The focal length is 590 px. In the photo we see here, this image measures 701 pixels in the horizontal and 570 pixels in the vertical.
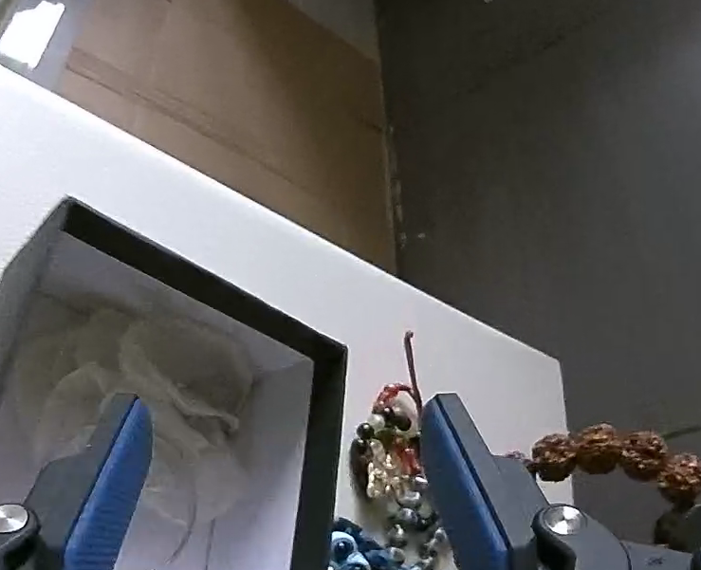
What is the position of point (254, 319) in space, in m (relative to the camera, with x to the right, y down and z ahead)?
(-0.028, 0.010, 0.173)

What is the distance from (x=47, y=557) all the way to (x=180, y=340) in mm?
116

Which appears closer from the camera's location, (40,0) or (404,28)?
(40,0)

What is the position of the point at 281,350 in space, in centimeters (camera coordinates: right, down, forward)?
(-2.2, 2.1, 18.4)

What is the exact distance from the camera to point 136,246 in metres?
0.15

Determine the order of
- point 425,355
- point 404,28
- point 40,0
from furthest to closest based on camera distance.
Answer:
point 404,28 > point 40,0 > point 425,355

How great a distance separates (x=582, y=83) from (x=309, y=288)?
0.85m

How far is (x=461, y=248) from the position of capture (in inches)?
39.85

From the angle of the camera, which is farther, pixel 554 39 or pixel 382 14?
pixel 382 14

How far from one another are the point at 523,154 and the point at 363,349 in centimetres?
79.5

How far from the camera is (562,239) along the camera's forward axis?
872 mm

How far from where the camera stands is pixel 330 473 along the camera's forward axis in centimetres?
16.9

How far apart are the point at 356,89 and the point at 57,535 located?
1.25m

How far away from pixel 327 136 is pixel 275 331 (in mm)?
969

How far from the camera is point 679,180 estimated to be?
0.75 metres

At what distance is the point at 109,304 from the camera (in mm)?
167

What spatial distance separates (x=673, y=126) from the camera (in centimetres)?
77.8

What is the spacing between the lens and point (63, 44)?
71.7cm

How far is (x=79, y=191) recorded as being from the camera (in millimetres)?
197

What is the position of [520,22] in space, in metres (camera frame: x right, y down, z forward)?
(0.359, -0.526, 1.073)

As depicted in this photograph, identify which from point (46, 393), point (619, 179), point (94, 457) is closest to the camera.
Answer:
point (94, 457)

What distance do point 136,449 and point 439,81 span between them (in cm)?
120.9

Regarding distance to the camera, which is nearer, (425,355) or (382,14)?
(425,355)
